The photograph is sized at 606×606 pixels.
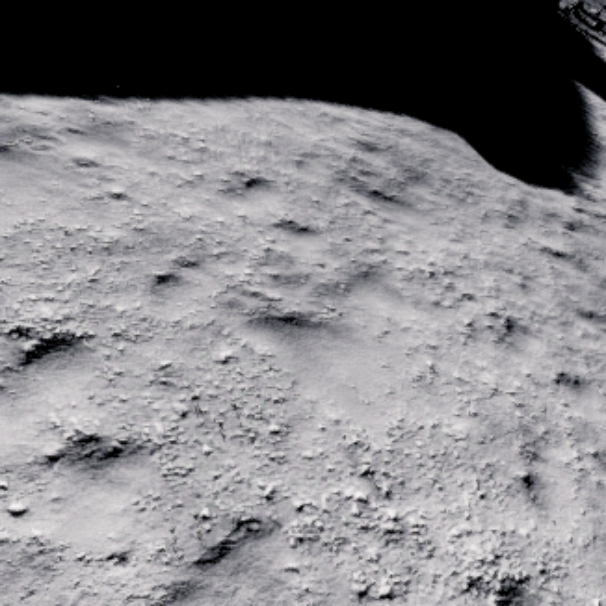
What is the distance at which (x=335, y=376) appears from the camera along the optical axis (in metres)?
6.12

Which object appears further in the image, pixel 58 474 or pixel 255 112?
pixel 255 112

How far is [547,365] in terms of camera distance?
7817 millimetres

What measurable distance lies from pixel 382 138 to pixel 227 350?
7.68 metres

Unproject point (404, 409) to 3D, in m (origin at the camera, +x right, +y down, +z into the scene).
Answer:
(1.04, 1.01, 6.13)

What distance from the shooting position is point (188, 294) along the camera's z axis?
6.23 m

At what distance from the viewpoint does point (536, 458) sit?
6.31m

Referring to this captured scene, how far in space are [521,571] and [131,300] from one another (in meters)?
4.14

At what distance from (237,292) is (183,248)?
0.83 metres

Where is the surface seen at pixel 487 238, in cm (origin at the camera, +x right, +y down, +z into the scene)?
(331, -117, 1030)

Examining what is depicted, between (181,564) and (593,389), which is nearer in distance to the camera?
(181,564)

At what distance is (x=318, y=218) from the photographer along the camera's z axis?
8.43 metres

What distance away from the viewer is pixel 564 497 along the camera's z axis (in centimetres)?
603

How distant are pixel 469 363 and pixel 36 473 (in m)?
4.64

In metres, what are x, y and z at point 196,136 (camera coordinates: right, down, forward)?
(-1.60, -2.56, 8.90)

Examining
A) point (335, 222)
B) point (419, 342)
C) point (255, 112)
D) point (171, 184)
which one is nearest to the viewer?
point (419, 342)

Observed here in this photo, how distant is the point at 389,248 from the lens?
28.2 ft

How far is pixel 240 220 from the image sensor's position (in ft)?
24.9

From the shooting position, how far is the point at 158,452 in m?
4.88

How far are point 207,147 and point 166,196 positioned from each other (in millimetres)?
1693

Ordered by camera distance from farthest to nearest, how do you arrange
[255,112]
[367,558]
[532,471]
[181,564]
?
[255,112]
[532,471]
[367,558]
[181,564]

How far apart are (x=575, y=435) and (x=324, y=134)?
6.74 meters

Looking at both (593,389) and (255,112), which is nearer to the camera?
(593,389)
